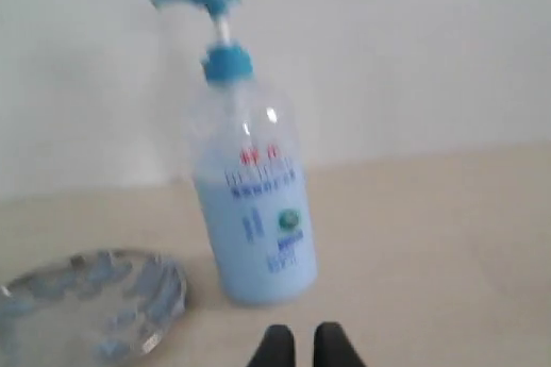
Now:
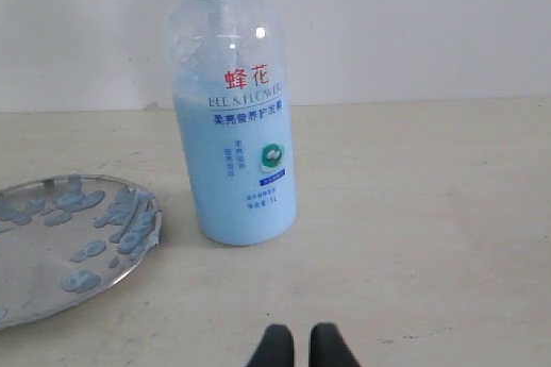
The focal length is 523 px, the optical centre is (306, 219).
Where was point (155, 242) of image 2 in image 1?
[182, 308]
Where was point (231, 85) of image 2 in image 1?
[246, 163]
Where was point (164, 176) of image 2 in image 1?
[187, 245]
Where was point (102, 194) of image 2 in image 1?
[130, 266]
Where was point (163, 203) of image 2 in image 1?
[188, 271]
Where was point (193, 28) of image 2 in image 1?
[211, 113]
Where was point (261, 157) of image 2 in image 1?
[278, 223]
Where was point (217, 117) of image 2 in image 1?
[234, 192]
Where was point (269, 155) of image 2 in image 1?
[286, 220]
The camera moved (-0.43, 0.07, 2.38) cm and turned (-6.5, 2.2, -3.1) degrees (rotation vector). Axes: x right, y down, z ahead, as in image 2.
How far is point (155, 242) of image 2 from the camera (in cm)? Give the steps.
Match in image 1: (182, 308)
Lens distortion: small
Without the rotation = (182, 308) rotated by (6.5, -2.2, 3.1) degrees = (159, 241)
Disparity in x = 159 - 155 = 4 px, too small to triangulate
Depth: about 43.2 cm
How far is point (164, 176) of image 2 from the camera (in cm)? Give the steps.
Match in image 1: (187, 245)
Lens distortion: small
Without the rotation = (187, 245) rotated by (6.5, -2.2, 3.1) degrees = (166, 178)
Disparity in x = 166 - 164 = 2 px, too small to triangulate
Depth: about 54.7 cm
